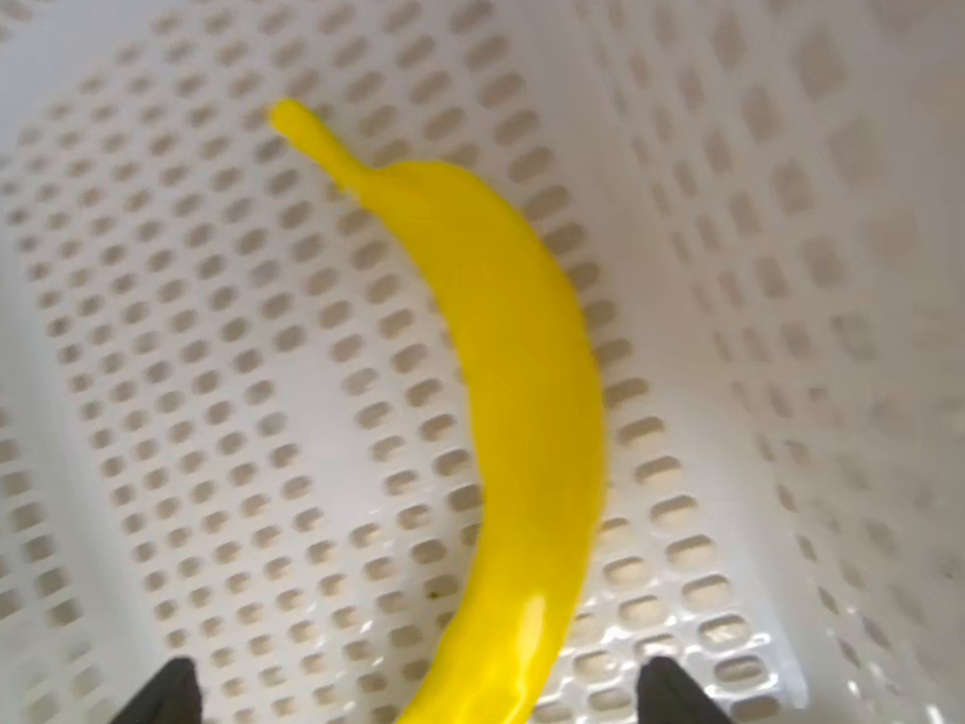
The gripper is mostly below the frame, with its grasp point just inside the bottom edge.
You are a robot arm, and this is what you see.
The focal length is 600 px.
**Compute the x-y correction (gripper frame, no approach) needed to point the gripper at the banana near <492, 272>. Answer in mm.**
16 millimetres right / 41 millimetres up.

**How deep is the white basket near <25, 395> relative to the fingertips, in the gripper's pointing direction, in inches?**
4.6 inches.

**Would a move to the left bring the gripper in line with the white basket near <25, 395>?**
Yes.

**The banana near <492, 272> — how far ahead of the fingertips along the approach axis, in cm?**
7.9 centimetres.

